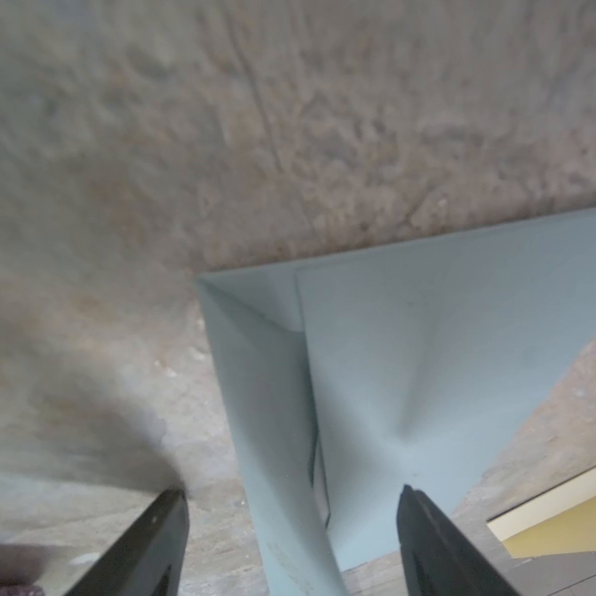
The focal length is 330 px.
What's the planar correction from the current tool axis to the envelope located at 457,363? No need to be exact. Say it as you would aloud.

Right: four centimetres, up: four centimetres.

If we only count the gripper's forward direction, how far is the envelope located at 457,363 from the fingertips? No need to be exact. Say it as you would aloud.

One centimetre.

